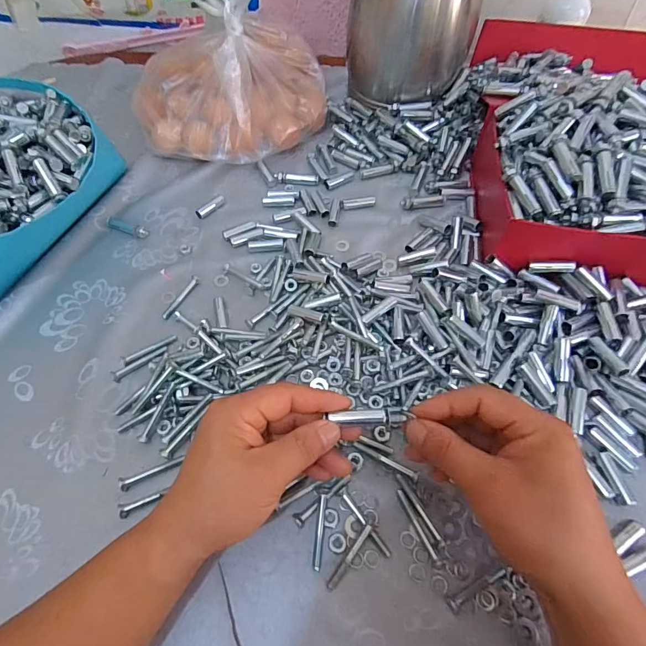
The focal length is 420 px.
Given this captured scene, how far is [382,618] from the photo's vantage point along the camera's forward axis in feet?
0.98

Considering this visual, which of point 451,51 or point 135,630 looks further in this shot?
point 451,51

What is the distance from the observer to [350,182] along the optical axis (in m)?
0.54

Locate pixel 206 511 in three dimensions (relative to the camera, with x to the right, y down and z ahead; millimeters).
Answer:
(-68, 109, 243)

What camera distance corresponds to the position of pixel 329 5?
66.3 cm

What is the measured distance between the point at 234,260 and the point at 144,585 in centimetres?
31.4

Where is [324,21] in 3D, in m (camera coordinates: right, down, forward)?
(0.000, -0.491, 0.681)

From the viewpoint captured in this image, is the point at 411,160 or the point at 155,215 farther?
the point at 411,160

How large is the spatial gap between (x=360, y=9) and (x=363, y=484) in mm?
552

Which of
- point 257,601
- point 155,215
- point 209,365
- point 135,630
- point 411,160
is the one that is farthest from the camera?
point 411,160

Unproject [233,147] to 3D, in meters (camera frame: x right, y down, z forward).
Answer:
(-0.115, -0.221, 0.520)

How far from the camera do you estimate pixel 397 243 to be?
48.8 cm

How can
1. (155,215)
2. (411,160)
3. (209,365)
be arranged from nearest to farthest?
(209,365) → (155,215) → (411,160)

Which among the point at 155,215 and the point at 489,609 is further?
the point at 155,215

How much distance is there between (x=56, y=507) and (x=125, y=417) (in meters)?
0.08

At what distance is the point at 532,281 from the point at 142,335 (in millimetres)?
394

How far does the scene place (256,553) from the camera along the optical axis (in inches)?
12.35

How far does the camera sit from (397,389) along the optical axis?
38.0cm

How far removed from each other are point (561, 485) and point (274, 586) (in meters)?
0.20

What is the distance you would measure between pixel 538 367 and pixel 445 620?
0.21 metres

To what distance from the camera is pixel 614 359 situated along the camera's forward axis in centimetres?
39.2

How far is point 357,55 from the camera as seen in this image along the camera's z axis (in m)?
0.57

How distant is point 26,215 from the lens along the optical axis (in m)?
0.39
